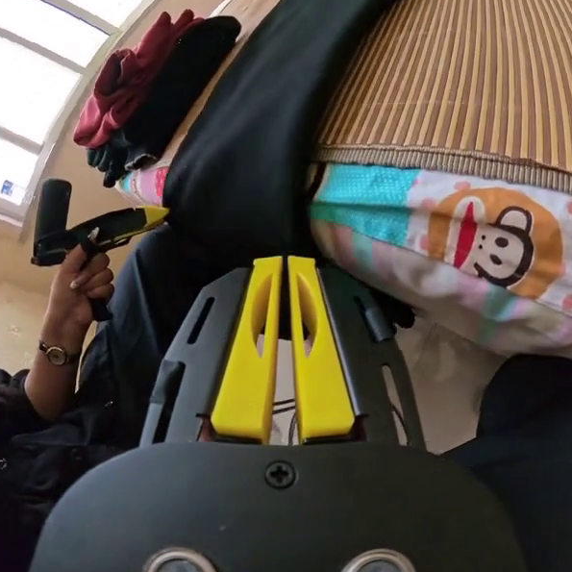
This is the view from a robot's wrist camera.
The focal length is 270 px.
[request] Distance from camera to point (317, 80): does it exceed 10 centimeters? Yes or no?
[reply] yes
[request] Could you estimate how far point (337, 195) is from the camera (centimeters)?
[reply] about 21.4 centimeters
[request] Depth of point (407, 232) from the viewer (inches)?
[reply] about 7.2 inches
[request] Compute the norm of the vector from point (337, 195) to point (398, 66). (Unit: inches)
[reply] about 5.8 inches
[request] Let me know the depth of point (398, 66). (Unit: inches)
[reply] about 7.5 inches
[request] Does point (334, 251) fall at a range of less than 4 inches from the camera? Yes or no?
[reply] no
